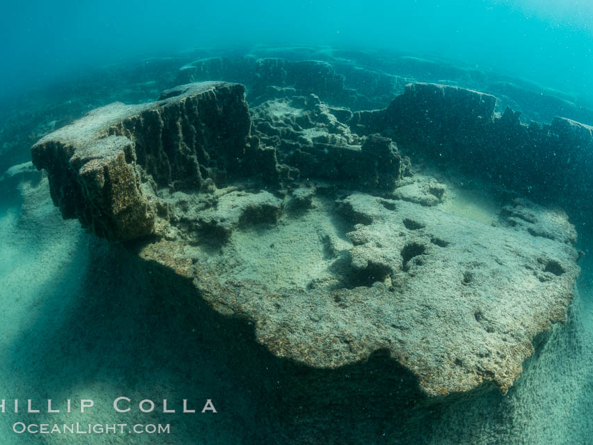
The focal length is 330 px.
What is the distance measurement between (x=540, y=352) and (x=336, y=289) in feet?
10.6

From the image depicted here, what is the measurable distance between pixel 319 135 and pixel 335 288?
603 cm

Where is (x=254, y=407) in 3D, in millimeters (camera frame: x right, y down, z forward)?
(-515, 2298, 4159)

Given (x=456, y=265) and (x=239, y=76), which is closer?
(x=456, y=265)

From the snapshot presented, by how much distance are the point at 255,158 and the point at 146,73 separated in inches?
894

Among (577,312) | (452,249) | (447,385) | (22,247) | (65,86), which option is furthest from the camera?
(65,86)

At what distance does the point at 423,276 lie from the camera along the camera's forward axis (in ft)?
14.5

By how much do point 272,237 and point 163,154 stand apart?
269 centimetres

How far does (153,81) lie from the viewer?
76.5 ft

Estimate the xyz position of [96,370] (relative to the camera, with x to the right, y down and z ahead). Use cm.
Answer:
(-322, 238, 545)

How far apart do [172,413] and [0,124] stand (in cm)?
2555

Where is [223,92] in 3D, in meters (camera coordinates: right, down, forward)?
(-1.57, -2.80, 7.21)

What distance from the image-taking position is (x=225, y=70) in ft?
71.7

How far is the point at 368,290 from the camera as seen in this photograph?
13.5 feet

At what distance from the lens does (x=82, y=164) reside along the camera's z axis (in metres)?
4.29

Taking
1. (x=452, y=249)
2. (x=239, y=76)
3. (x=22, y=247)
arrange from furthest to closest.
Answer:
(x=239, y=76) > (x=22, y=247) > (x=452, y=249)

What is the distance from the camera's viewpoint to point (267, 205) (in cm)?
625

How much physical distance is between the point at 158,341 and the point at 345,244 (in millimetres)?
3307

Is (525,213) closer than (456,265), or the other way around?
(456,265)

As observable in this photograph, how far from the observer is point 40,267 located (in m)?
7.82

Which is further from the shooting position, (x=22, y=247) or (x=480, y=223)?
(x=22, y=247)

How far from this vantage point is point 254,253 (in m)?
5.60

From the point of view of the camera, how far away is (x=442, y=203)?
7.88m
